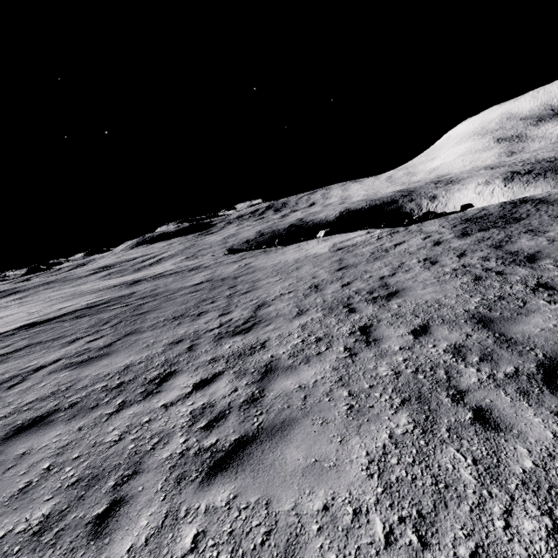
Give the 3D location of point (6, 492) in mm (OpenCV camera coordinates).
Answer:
(-3298, 2580, 3377)

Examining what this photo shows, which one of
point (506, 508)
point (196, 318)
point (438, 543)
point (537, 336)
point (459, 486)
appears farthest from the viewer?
point (196, 318)

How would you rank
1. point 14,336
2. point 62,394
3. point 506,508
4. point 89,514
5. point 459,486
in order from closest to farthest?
point 506,508 < point 459,486 < point 89,514 < point 62,394 < point 14,336

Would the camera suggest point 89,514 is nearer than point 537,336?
Yes

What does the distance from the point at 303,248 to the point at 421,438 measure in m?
17.3

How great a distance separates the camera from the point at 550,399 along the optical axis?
3.18 metres

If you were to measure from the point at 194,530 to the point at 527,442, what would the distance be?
326 centimetres

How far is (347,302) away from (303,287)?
257 centimetres

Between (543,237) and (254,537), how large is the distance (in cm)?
1184

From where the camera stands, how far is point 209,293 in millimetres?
12523

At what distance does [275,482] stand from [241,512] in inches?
16.1

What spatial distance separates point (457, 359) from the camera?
4.26m

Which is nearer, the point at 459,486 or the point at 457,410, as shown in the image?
the point at 459,486

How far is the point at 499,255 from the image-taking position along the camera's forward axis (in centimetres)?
864

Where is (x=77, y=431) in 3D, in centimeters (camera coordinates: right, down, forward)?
(-313, 236, 433)

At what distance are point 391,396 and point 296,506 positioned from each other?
1.88 metres

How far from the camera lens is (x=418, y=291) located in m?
7.45

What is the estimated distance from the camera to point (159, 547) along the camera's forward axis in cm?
242

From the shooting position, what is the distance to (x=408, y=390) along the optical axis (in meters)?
3.80

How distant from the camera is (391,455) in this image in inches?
113

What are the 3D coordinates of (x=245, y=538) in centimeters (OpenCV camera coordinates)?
(-28, 219, 236)

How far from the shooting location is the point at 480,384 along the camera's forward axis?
363cm

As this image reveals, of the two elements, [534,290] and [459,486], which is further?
[534,290]
